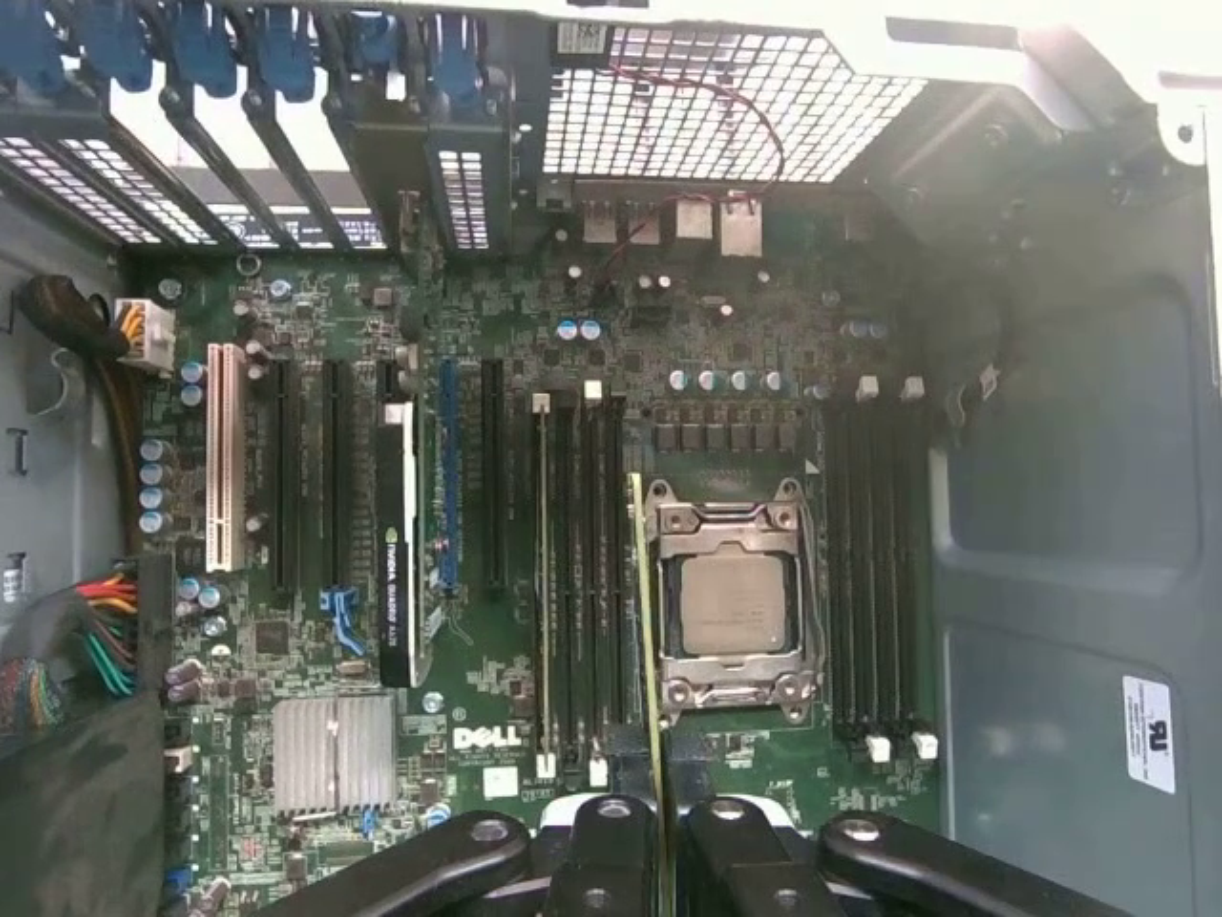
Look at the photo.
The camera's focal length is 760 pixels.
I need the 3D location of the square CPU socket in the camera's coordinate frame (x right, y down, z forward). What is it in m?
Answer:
(0.051, 0.048, 0.310)
